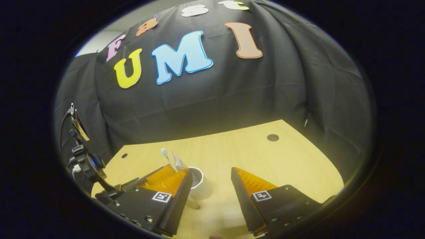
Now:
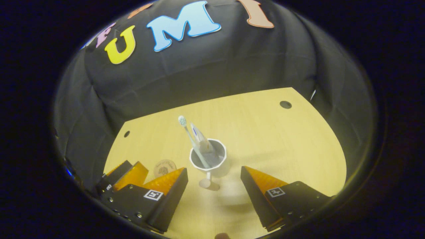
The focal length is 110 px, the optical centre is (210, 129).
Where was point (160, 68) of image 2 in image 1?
[160, 101]
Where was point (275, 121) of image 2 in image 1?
[259, 154]
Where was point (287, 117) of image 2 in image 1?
[274, 149]
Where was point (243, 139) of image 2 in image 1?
[225, 172]
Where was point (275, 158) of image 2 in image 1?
hidden
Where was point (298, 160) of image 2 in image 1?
hidden
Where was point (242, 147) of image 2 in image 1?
[223, 179]
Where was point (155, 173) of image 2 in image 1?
hidden
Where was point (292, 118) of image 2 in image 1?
[278, 149]
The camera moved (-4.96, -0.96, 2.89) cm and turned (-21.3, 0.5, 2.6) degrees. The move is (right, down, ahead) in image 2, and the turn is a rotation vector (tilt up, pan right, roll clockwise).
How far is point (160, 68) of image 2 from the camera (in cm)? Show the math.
Match in image 1: (160, 101)
Lens distortion: too large to triangulate
Estimated depth: about 42.9 cm
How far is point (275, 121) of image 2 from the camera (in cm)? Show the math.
Match in image 1: (259, 154)
Lens distortion: too large to triangulate
Estimated depth: about 31.9 cm
